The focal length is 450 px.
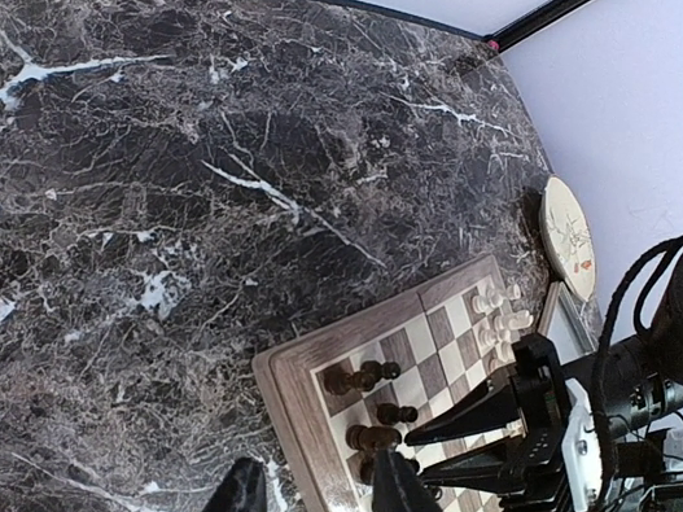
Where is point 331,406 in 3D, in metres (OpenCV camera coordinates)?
(-0.006, 0.095, 0.270)

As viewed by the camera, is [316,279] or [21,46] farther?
[316,279]

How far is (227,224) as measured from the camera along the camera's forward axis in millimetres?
283

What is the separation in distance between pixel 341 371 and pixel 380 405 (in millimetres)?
42

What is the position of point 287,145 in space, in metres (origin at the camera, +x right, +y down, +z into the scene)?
(-0.042, -0.085, 0.334)

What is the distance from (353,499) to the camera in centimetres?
26.1

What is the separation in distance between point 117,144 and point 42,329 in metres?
0.121

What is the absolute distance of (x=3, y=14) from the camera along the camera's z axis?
0.661 feet

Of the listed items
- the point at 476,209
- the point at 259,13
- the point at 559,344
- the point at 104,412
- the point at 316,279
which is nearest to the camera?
the point at 104,412

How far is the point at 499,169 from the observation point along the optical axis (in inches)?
22.35

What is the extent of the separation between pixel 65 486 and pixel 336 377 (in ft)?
0.568

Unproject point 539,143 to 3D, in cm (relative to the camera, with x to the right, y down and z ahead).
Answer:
(35.1, -19.4, 71.5)

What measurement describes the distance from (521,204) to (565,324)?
0.188 m

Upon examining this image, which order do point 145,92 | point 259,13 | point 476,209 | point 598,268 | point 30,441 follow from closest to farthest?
point 30,441 → point 145,92 → point 259,13 → point 476,209 → point 598,268

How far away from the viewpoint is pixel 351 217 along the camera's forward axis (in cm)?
36.0

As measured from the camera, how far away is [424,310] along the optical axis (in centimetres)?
34.9

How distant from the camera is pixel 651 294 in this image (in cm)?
71.0

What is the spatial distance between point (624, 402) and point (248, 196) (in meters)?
0.272

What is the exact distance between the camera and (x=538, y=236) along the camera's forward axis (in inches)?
23.53

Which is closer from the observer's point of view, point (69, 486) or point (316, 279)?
point (69, 486)

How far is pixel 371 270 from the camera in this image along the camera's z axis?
1.179 ft

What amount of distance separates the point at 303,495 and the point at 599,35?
84.9 cm
